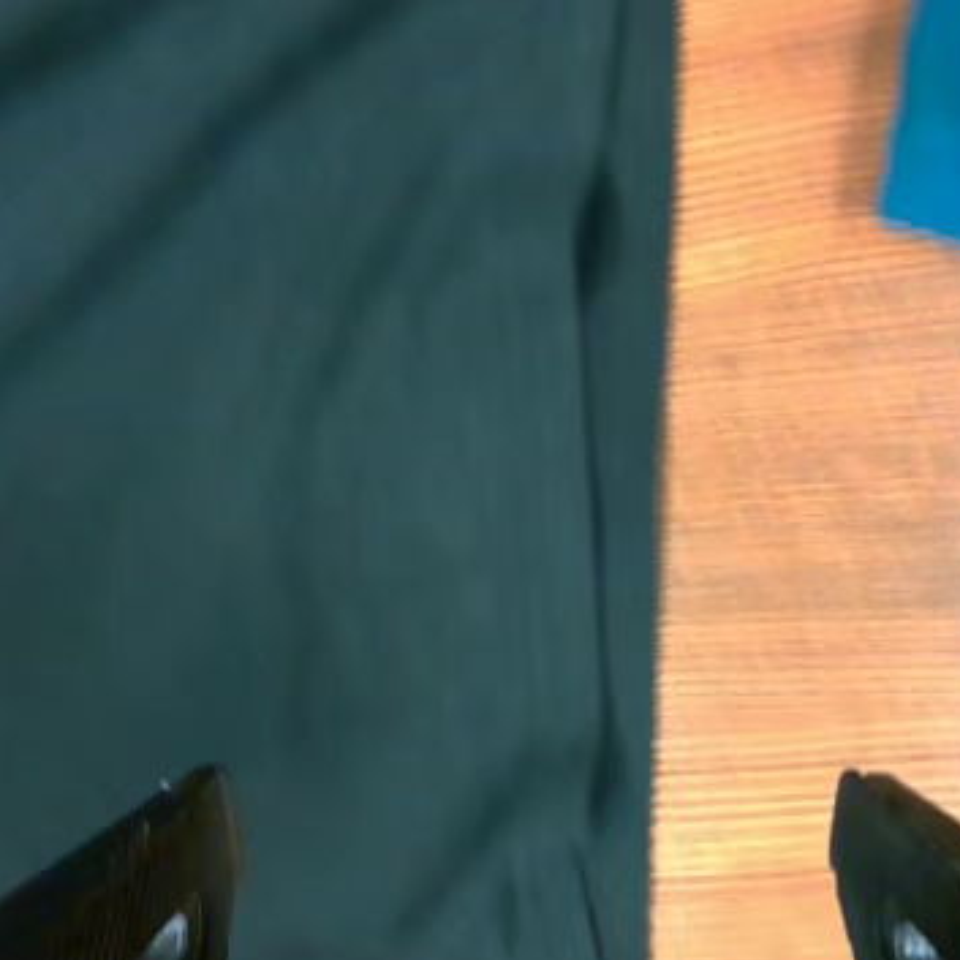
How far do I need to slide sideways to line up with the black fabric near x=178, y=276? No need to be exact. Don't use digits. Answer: Left one hundred seven millimetres.
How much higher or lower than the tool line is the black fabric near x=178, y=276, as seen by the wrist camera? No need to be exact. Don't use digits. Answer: Up twenty-three millimetres.
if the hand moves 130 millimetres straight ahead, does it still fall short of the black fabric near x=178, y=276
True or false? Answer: True.
